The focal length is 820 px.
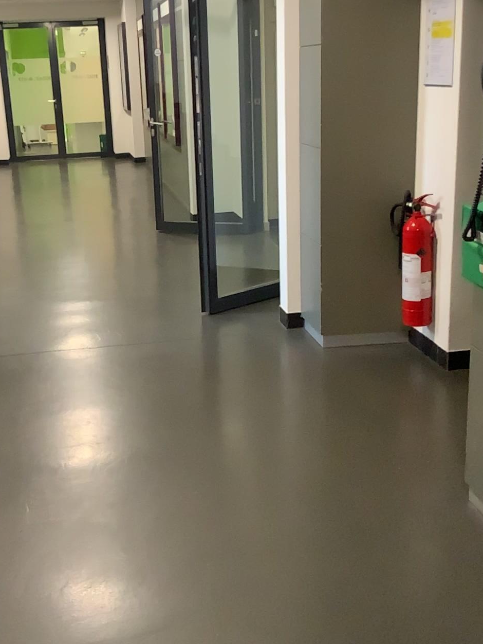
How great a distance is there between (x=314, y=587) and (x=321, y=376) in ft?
5.78

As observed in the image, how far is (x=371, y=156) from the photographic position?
13.9 ft

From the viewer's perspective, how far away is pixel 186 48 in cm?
475

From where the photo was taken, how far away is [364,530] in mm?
2789

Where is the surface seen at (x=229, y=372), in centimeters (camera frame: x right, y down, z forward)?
(-6, 26, 421)

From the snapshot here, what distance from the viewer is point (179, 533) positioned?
9.10 feet

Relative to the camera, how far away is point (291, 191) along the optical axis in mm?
4502

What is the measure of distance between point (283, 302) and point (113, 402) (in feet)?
4.85

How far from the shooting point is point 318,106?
4.14 meters

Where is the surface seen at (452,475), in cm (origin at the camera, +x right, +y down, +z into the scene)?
(78, 57, 311)

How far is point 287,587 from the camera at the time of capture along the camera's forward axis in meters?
2.49

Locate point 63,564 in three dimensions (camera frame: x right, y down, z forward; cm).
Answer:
(-56, 77, 260)

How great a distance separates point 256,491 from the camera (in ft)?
9.98

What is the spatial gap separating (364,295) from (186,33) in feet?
6.08

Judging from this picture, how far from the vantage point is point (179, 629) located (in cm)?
231
